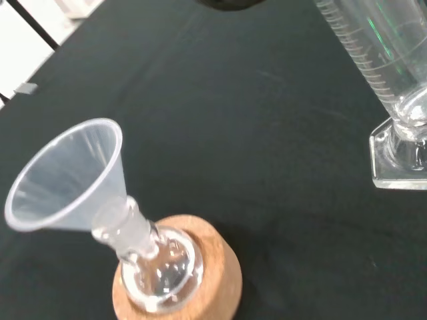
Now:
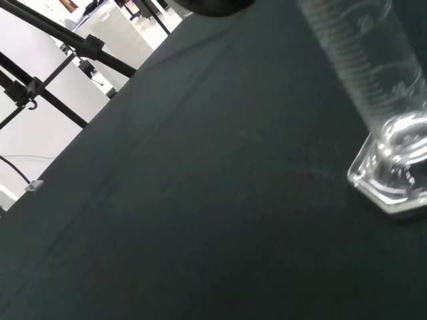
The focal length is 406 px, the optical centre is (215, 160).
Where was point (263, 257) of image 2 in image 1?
[299, 167]
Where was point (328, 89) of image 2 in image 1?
[339, 51]
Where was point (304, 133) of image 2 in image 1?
[322, 84]
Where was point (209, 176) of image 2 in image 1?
[240, 106]
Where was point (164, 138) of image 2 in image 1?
[182, 66]
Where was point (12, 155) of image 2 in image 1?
out of view
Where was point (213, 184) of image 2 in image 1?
[245, 113]
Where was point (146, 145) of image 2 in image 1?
[162, 69]
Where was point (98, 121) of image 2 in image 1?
[87, 33]
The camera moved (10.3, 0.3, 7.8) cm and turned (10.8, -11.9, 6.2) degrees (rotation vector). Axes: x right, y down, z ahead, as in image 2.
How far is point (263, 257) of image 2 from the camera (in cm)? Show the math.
Same point in image 1: (299, 167)
Lens distortion: small
With the camera's turn undone = (299, 167) rotated by (-10.8, 11.9, -6.2) degrees = (400, 233)
Shift in x = 400 − 263 = 137 px
Pixels from centre = 400 − 215 = 185 px
Depth = (focal length × move right − pixels from centre × move ahead) / shift = (406 × 10.3 − 185 × 7.8) / 137 = (4181.8 − 1443) / 137 = 2738.8 / 137 = 20.0 cm
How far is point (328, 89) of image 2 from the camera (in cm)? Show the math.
Same point in image 1: (339, 51)
Lens distortion: small
With the camera's turn undone = (339, 51) rotated by (-10.8, 11.9, -6.2) degrees = (423, 106)
Shift in x = 423 − 328 = 95 px
Pixels from centre = 423 − 215 = 208 px
Depth = (focal length × move right − pixels from centre × move ahead) / shift = (406 × 10.3 − 208 × 7.8) / 95 = (4181.8 − 1622.4) / 95 = 2559.4 / 95 = 26.9 cm
